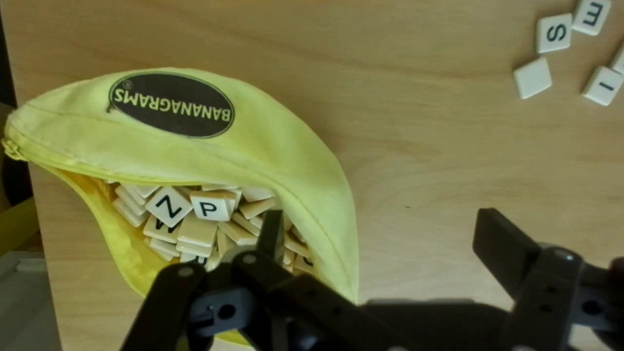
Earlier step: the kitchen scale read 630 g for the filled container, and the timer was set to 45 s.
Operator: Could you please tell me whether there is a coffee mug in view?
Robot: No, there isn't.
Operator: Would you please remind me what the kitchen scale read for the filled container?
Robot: The kitchen scale read 630 g.
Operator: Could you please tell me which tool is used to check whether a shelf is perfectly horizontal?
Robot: A spirit level.
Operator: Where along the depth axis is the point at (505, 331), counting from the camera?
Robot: 7.5 cm
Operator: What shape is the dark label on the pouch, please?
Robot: The dark label is an oval.
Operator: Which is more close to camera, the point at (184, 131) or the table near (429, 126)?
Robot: The point at (184, 131)
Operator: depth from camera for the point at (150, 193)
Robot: 17.3 cm
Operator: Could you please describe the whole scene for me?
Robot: A yellow Bananagrams pouch lies unzipped on a light wooden surface, with many letter tiles showing inside it. A few more tiles are scattered near the top right corner. Dark gripper parts reach in from the bottom of the view.
